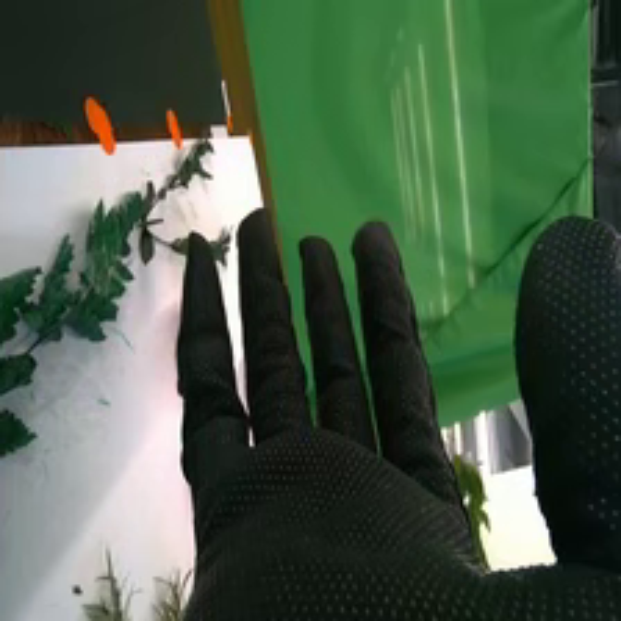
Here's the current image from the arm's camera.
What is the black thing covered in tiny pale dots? a robotic or gloved hand
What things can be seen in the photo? black dotted hand, leafy stems, white surface, green sheet, orange pieces
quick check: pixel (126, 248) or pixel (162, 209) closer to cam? pixel (126, 248)
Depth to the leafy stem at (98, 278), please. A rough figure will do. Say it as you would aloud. eight inches
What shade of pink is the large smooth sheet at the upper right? The large sheet at the upper right is green, not pink.
